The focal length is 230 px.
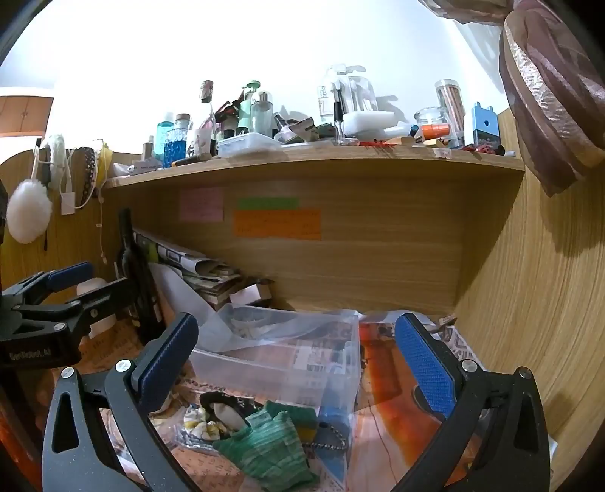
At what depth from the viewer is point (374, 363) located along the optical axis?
36.7cm

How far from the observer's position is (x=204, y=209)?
0.55 meters

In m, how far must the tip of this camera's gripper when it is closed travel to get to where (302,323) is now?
0.31

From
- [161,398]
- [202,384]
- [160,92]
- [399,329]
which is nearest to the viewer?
[161,398]

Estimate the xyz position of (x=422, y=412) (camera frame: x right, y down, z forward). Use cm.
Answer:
(17.7, 22.6, 23.3)

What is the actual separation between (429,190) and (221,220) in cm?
47.4

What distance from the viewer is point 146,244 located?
449mm

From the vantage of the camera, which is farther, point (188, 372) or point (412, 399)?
point (188, 372)

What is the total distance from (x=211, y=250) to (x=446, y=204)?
557mm

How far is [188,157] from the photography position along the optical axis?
30.0 cm

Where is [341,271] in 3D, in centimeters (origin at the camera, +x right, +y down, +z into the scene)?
(9.5, 4.3, 49.2)

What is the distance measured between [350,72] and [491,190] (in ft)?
1.14

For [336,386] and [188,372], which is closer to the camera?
[336,386]

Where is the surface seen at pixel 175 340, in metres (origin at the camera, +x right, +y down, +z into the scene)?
(-0.050, 0.037, 0.082)

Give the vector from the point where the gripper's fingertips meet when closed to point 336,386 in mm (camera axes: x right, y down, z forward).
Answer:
(50, 136, 129)

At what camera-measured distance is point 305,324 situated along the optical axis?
425mm

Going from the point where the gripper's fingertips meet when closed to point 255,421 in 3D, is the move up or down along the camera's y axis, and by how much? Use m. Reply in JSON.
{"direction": "down", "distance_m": 0.130}

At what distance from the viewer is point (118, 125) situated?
615 mm

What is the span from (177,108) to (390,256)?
704 millimetres

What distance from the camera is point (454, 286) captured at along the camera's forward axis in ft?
1.39

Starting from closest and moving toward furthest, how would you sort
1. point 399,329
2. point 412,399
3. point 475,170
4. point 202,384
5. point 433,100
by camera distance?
1. point 399,329
2. point 475,170
3. point 412,399
4. point 202,384
5. point 433,100

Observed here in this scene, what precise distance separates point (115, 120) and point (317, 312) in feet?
3.38

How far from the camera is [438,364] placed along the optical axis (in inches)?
2.60

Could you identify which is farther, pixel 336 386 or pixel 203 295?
pixel 203 295

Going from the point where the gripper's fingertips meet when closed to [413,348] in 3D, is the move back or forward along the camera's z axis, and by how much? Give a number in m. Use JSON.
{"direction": "back", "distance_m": 0.042}

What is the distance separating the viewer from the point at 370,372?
346mm

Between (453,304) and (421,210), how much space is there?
0.731ft
